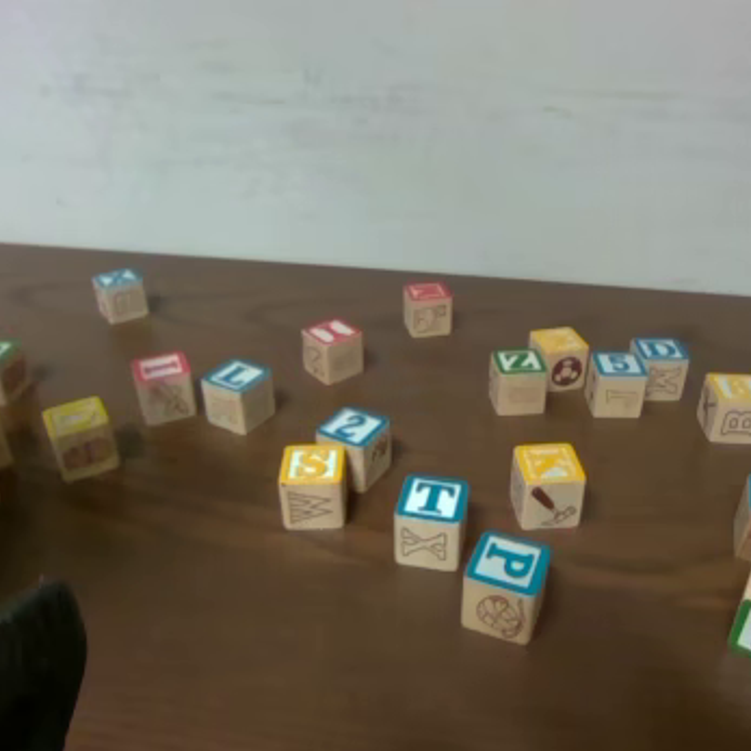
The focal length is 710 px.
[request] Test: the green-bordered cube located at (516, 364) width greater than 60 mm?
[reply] no
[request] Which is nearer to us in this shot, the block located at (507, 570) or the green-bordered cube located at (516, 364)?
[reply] the block
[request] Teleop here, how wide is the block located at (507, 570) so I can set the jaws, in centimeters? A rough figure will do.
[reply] ~3 cm
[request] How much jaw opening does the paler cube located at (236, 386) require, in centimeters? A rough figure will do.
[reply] ~4 cm
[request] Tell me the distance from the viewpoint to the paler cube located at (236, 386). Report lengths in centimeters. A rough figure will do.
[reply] ~40 cm
